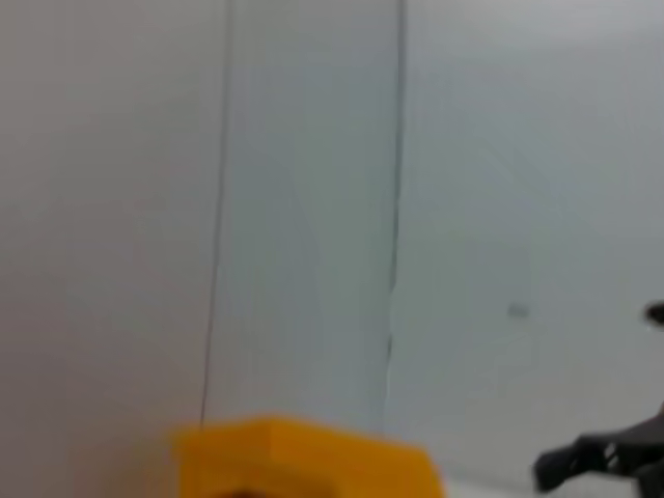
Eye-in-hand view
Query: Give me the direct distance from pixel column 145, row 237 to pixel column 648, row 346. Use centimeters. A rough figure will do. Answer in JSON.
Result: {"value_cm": 64}
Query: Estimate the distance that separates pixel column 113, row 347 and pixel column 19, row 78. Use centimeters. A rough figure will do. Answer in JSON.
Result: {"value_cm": 24}
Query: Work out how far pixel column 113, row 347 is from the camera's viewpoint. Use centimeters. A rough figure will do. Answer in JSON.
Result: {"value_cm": 57}
